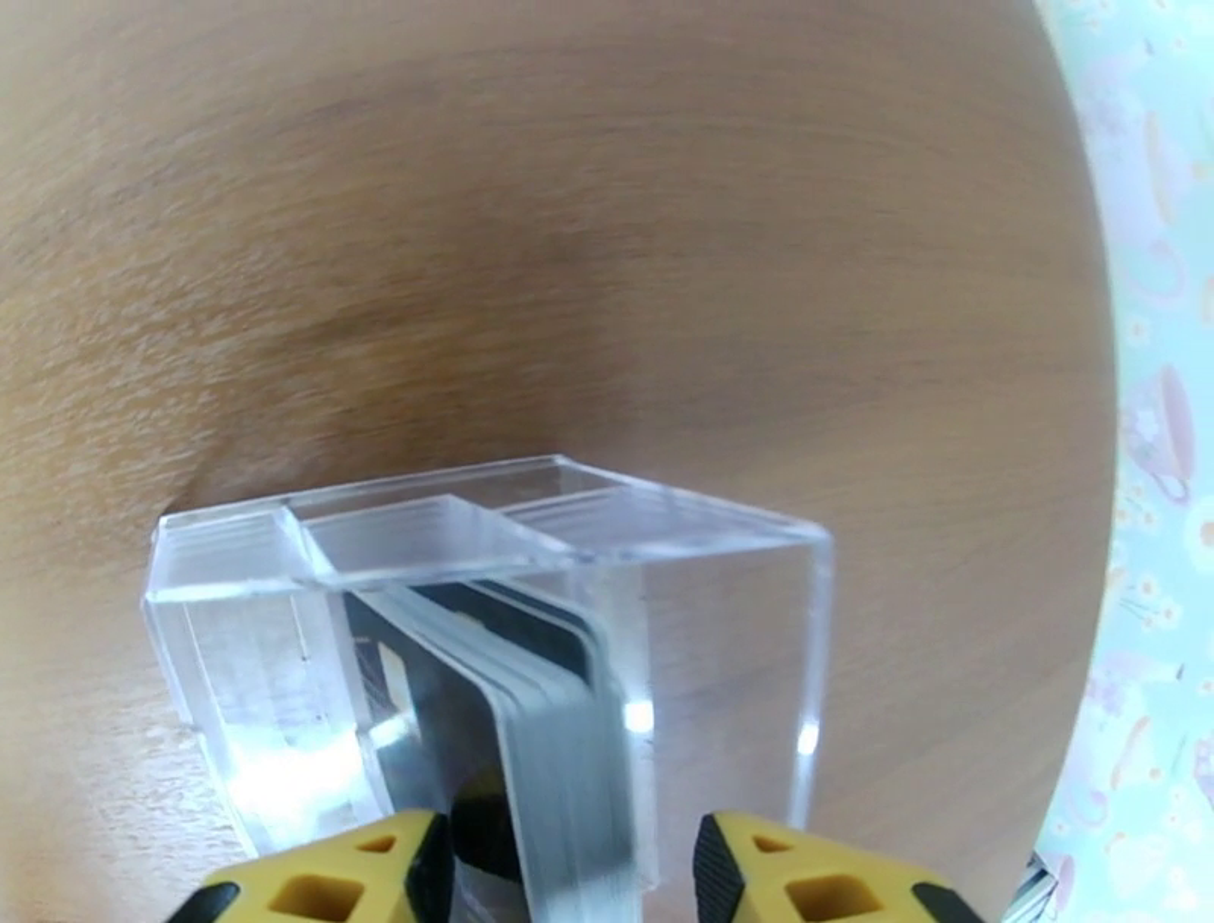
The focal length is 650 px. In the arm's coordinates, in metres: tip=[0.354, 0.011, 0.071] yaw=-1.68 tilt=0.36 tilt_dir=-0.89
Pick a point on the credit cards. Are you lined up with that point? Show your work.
Credit cards: at (545, 714)
Spot straight below the gripper: (609, 824)
Error right in the image: about -0.010 m
Error up in the image: about 0.026 m
Image right, in the arm's axes = (cos(yaw), sin(yaw)) = (cos(-1.68), sin(-1.68)) = (-0.109, -0.994)
Image up, in the arm's axes = (-sin(yaw), cos(yaw)) = (0.994, -0.109)
Move = error right * image right + error up * image up = -0.010 * (-0.109, -0.994) + 0.026 * (0.994, -0.109) = (0.027, 0.007) m
New position = tip + move = (0.354, 0.011) + (0.027, 0.007) = (0.381, 0.018) m
Length of the move = sqrt(0.027^2 + 0.007^2) = 0.028 m
Lined up (within 0.02 m)? 0.028 >= 0.02, so no
